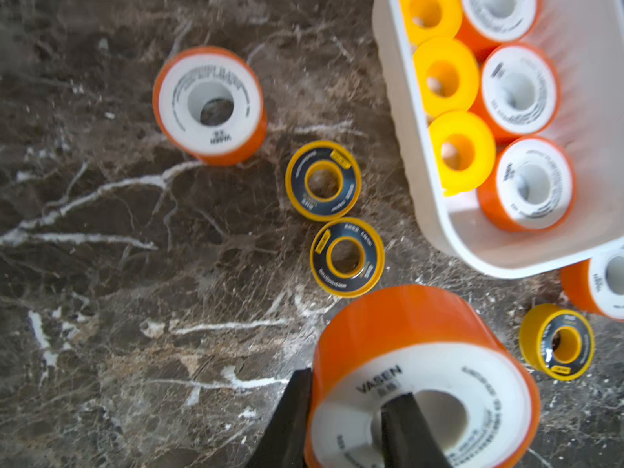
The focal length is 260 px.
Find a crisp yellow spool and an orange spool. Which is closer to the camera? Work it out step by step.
Crisp yellow spool: pixel (549, 321), depth ≈ 21.7 cm
Orange spool: pixel (407, 341), depth ≈ 7.2 cm
Comparison: 7.2 < 21.7
Closer: orange spool
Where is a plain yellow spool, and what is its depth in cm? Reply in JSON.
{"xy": [460, 133], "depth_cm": 20.0}
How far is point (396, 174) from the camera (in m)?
0.223
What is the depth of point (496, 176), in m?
0.205
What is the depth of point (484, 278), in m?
0.230
